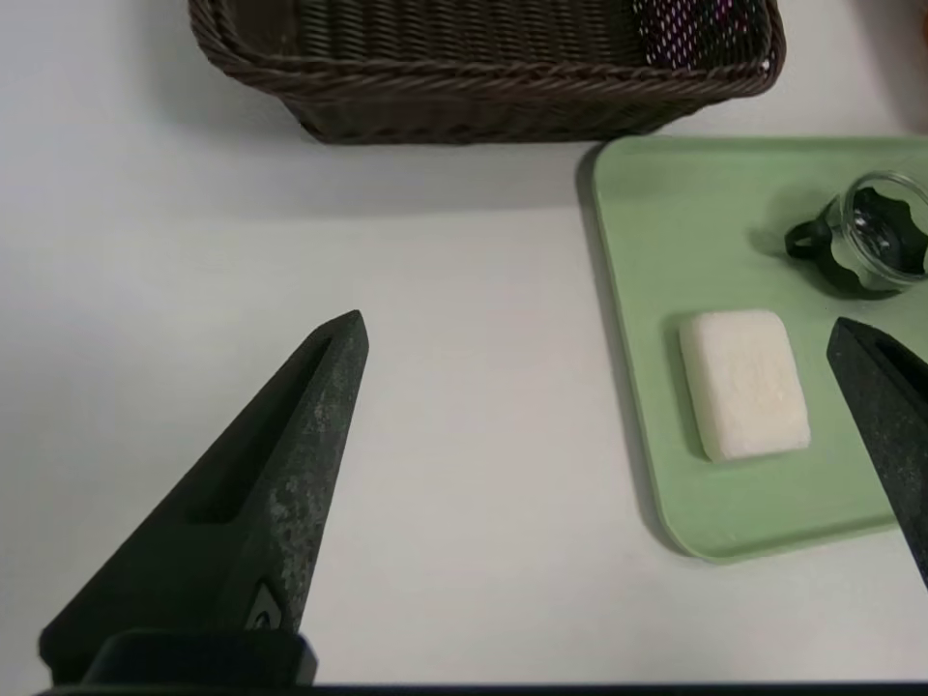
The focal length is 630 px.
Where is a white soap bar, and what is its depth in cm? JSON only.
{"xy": [747, 394], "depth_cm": 34.8}
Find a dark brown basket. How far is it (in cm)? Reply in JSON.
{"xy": [391, 71], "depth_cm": 28.6}
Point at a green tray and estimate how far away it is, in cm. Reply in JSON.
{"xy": [700, 199], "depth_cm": 41.7}
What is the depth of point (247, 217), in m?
0.350
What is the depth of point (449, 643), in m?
0.305
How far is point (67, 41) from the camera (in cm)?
36.1
